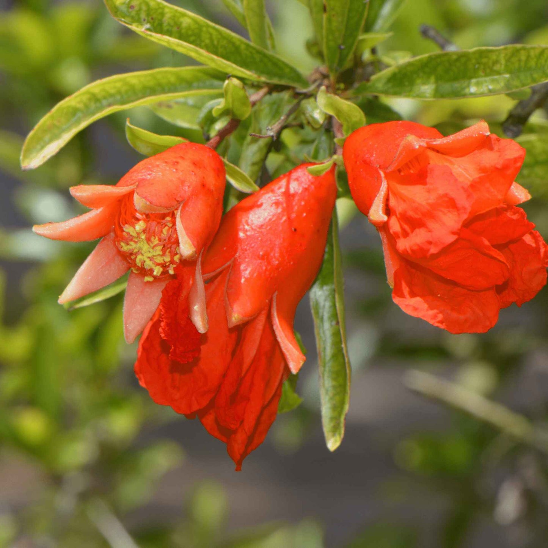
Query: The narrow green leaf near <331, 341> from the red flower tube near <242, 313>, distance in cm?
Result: about 2.5 centimetres
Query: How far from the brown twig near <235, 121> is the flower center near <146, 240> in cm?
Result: about 3.1 centimetres
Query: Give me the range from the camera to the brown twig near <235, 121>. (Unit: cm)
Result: about 17.9 centimetres
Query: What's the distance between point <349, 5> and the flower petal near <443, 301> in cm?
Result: about 6.3 centimetres
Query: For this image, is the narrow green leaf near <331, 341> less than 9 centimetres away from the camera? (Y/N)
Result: N
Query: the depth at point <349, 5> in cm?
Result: about 18.5 centimetres
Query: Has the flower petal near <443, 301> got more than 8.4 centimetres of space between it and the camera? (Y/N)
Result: Y
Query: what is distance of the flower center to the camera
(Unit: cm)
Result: about 16.2 centimetres
